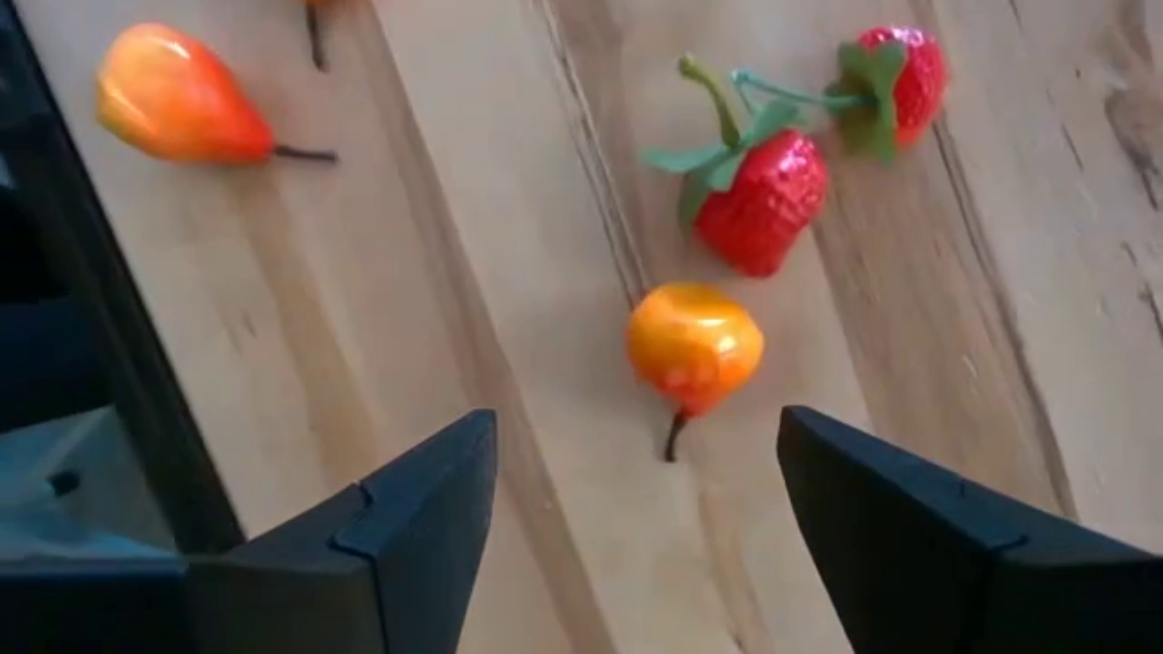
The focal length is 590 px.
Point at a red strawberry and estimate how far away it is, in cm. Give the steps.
Position in the image: (756, 178)
Endpoints: (702, 237), (763, 107)
Span in pixels = √((763 - 702)² + (237 - 107)²) = 144 px
Real span ≈ 3.0 cm
Distance from the camera = focal length × real span / span in pixels = 590 × 3.0 / 144 = 12.3 cm
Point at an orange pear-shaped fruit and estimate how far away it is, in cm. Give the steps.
Position in the image: (693, 336)
Endpoints: (632, 316), (721, 399)
Span in pixels = √((721 - 632)² + (399 - 316)²) = 122 px
Real span ≈ 2.8 cm
Distance from the camera = focal length × real span / span in pixels = 590 × 2.8 / 122 = 13.5 cm
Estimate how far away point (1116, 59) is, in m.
0.140
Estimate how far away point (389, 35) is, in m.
0.152
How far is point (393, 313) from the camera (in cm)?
16.1
